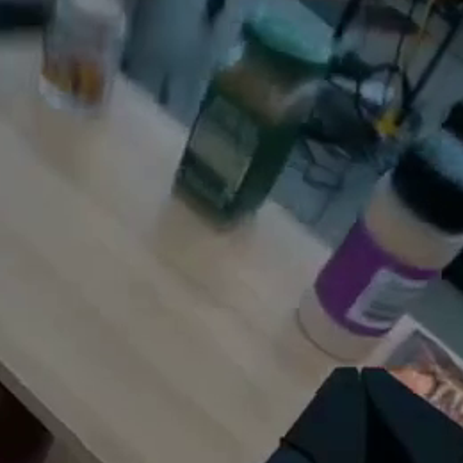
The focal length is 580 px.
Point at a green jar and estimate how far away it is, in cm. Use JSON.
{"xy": [260, 91], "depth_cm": 27.0}
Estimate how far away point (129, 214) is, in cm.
28.7
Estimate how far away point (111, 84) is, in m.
0.348
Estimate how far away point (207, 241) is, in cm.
29.6
